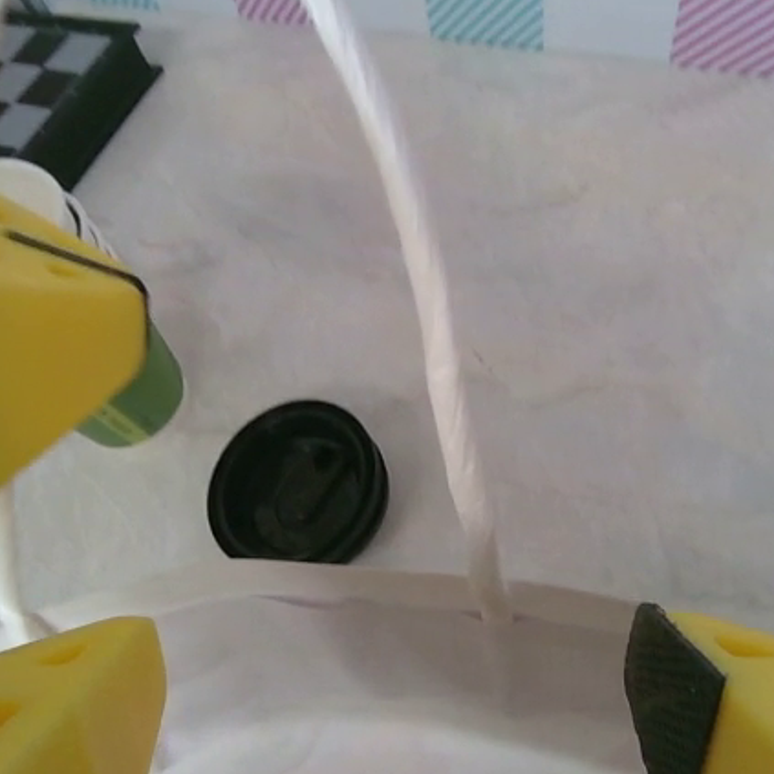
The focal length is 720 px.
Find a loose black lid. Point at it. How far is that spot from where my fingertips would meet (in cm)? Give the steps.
Where the fingertips would meet: at (398, 652), depth ≈ 9.3 cm
Loose black lid: at (299, 482), depth ≈ 36.5 cm
Forward = object depth - fingertip depth = 36.5 - 9.3 = 27.2 cm
Right of the fingertips ≈ -4.6 cm
Down from the fingertips ≈ 1.6 cm
Total distance = sqrt(forward^2 + right^2 + down^2) = sqrt(27.2^2 + (-4.6)^2 + 1.6^2) = 27.6 cm
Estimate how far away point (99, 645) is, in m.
0.080
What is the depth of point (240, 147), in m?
0.527
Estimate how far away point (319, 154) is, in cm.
50.8
